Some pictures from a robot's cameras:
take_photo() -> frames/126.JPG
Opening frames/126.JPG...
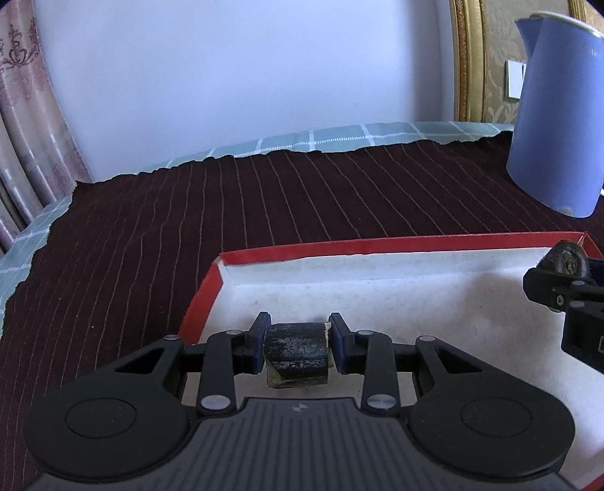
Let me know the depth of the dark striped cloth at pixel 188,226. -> about 11.7 inches
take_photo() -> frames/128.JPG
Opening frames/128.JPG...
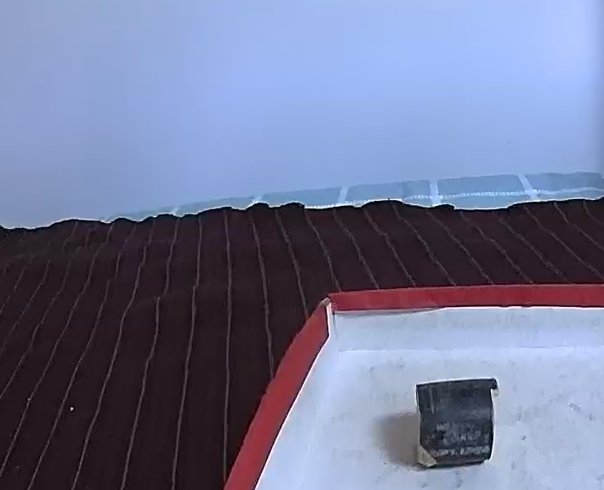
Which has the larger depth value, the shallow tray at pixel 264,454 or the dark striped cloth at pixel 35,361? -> the dark striped cloth
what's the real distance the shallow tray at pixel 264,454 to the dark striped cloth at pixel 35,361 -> about 9.0 inches
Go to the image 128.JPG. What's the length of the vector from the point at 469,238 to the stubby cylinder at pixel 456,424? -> about 10.3 inches
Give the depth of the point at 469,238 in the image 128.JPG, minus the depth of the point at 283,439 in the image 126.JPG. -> 16.8 inches
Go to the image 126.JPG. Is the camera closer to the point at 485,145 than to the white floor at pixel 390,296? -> no
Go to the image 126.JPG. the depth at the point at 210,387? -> about 2.6 inches
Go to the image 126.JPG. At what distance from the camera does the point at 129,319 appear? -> about 8.3 inches
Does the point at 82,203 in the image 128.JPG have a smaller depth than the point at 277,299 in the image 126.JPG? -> no
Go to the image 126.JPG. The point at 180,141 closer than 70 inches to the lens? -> yes
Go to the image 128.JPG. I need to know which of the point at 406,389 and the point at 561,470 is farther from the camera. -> the point at 406,389
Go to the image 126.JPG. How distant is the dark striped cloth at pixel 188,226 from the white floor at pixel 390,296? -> about 8.8 inches
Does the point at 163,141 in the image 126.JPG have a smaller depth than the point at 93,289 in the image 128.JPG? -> no
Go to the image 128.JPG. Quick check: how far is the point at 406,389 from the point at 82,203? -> about 34.3 inches
